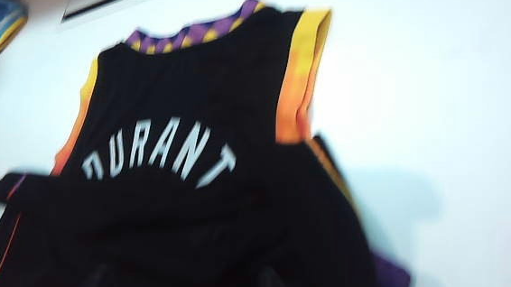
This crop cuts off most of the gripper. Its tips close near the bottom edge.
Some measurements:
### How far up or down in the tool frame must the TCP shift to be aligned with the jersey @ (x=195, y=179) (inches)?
4.9 inches down.

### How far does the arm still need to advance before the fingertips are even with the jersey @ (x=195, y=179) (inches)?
Roughly 7.5 inches.

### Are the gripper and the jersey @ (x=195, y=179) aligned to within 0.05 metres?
Nope.

